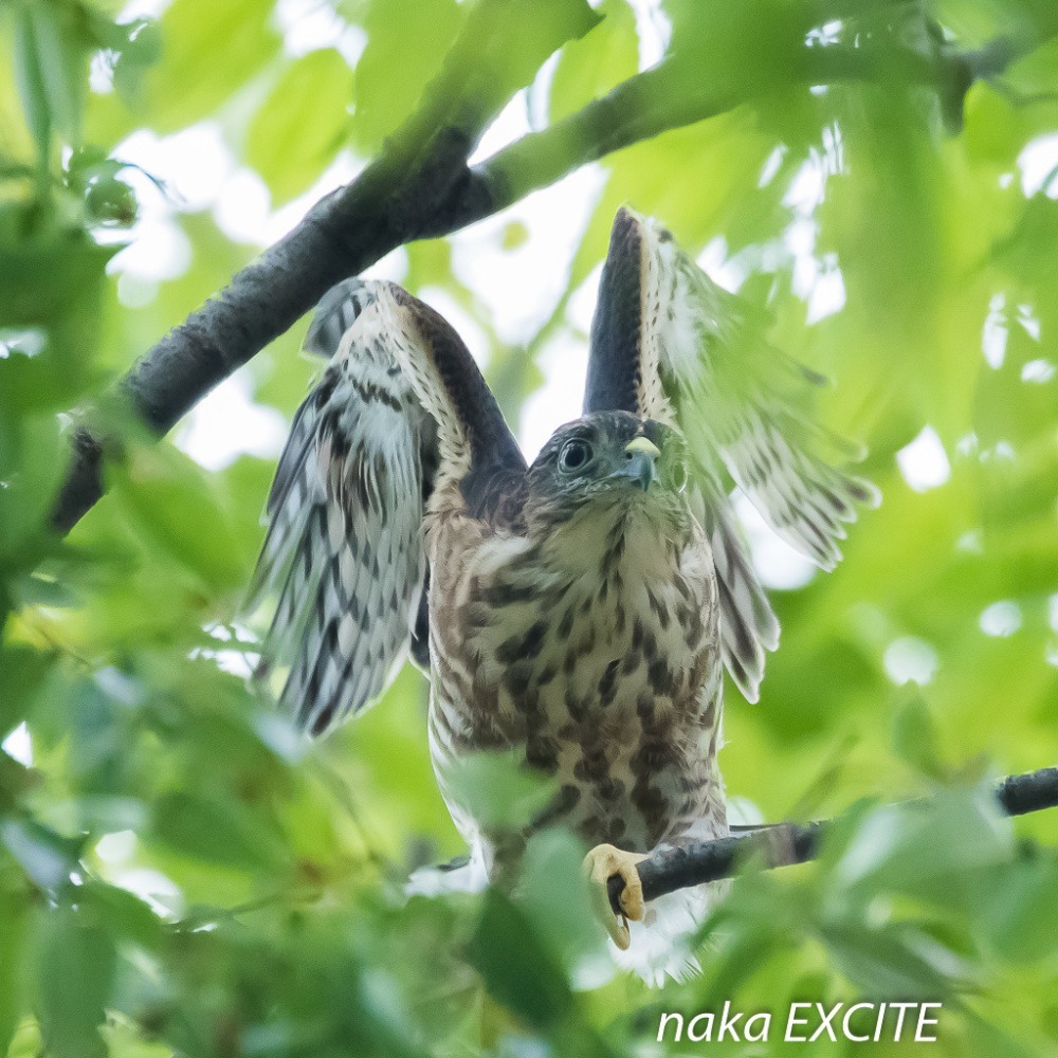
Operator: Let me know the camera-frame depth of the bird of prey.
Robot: 46.4 centimetres
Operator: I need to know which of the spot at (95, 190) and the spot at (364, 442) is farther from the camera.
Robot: the spot at (364, 442)
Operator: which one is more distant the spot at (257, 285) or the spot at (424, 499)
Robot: the spot at (424, 499)
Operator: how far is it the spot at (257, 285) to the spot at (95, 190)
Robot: 9.9 centimetres
